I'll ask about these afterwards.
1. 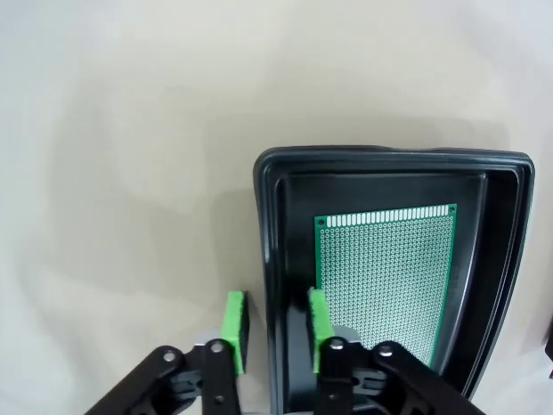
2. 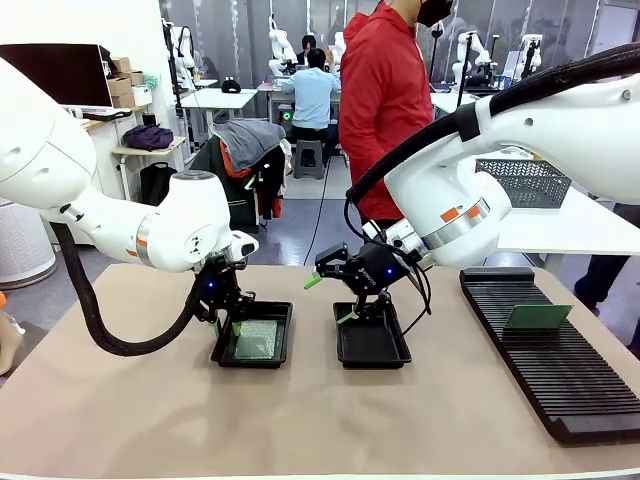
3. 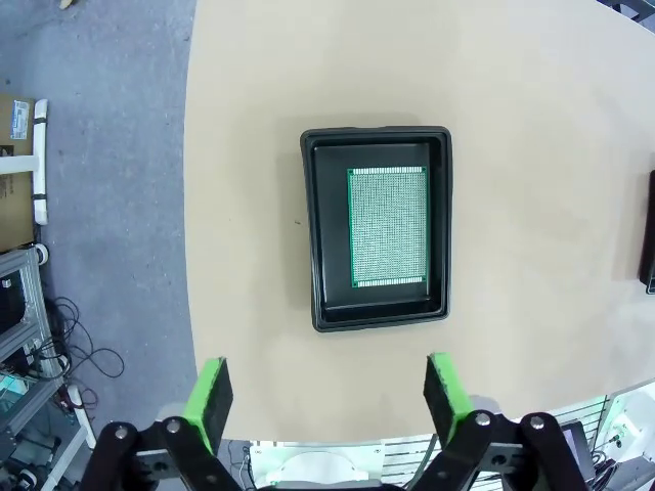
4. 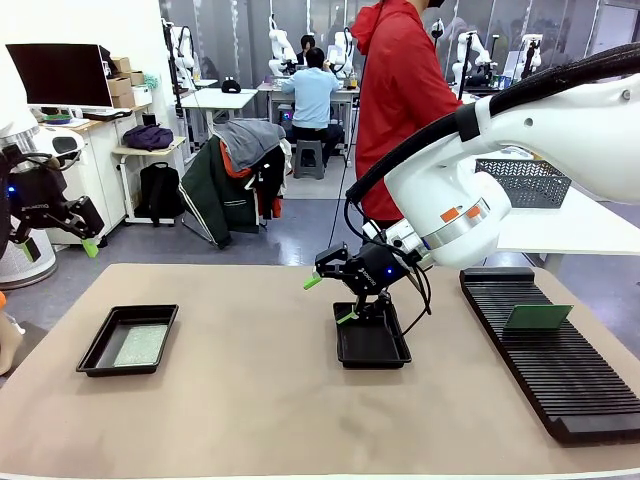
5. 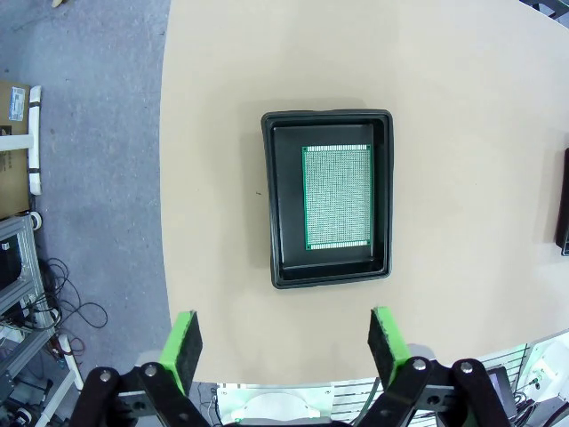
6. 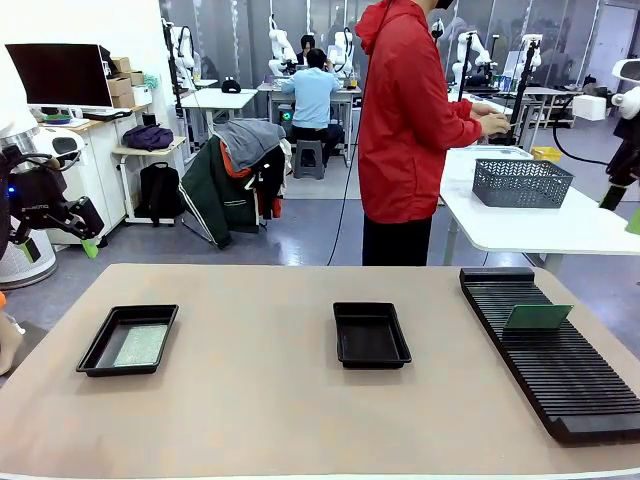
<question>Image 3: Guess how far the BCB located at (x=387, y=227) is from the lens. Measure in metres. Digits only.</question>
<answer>0.361</answer>
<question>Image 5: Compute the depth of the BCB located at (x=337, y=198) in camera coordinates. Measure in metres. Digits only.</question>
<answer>0.360</answer>
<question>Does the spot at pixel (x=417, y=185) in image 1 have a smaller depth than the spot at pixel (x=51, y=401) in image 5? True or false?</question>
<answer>true</answer>
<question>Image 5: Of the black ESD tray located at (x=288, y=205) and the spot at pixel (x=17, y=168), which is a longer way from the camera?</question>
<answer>spot at pixel (x=17, y=168)</answer>
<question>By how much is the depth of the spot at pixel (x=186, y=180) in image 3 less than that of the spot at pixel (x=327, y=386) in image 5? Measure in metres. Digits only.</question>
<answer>0.245</answer>
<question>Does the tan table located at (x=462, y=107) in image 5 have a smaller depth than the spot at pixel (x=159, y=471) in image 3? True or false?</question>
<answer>false</answer>
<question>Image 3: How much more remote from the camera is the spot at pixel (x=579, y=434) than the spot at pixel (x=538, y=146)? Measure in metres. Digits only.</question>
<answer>0.259</answer>
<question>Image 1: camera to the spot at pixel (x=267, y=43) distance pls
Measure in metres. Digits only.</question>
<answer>0.132</answer>
